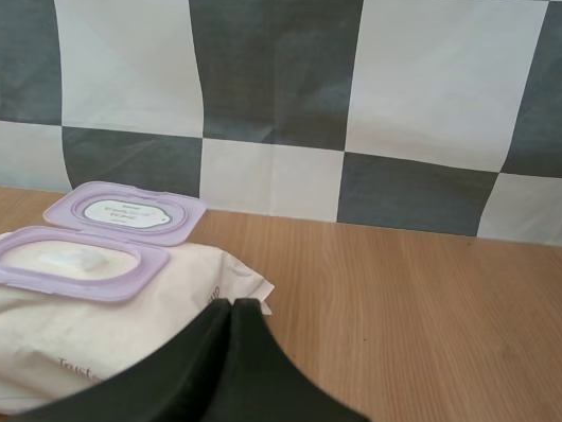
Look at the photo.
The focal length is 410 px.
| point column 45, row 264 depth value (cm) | 24.2 |
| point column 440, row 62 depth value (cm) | 37.3 |
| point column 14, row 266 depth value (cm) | 23.7 |
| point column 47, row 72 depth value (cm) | 43.2 |
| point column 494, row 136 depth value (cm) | 39.7 |
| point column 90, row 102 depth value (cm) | 44.2 |
